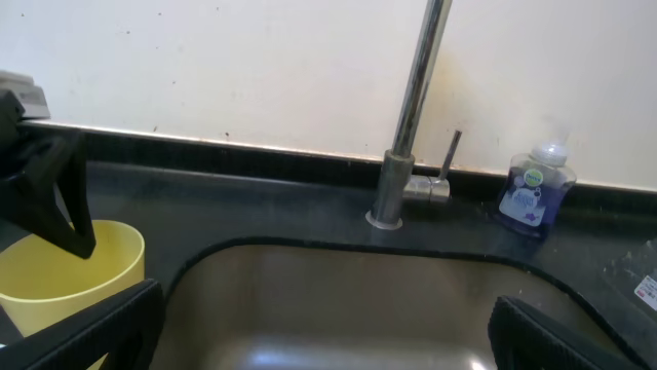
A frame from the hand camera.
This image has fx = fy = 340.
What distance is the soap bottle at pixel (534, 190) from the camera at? ~429 mm
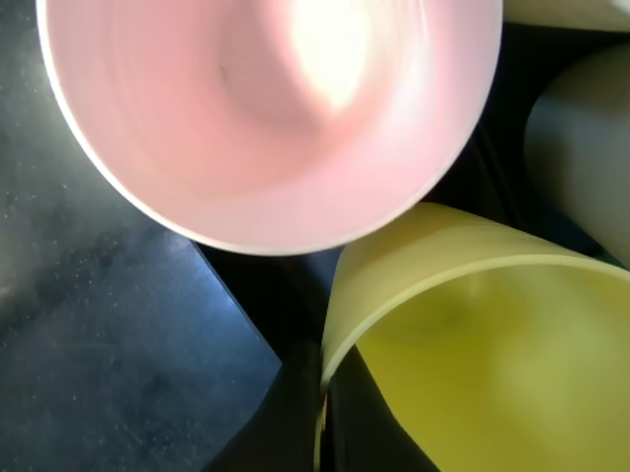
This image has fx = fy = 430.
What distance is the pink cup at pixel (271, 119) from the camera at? ~132 mm
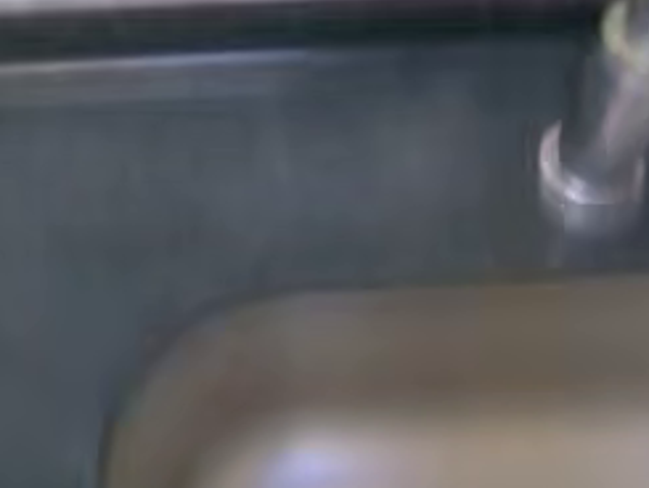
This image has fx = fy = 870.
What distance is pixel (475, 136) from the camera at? ~410 mm
